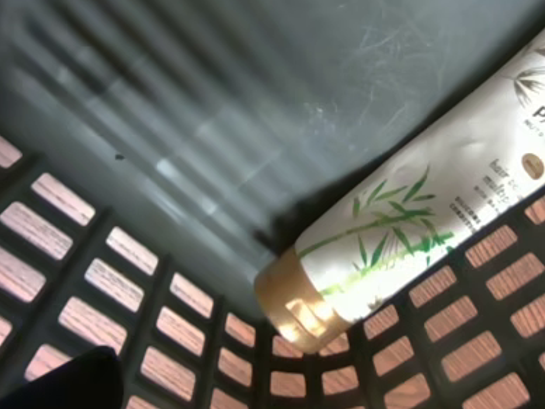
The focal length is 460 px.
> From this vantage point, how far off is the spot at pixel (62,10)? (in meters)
0.197
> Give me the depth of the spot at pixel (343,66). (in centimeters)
20.4
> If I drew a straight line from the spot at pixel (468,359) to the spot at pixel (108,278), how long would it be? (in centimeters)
15.7
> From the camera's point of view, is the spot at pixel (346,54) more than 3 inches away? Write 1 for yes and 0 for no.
1
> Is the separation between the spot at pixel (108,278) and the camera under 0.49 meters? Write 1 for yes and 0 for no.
1
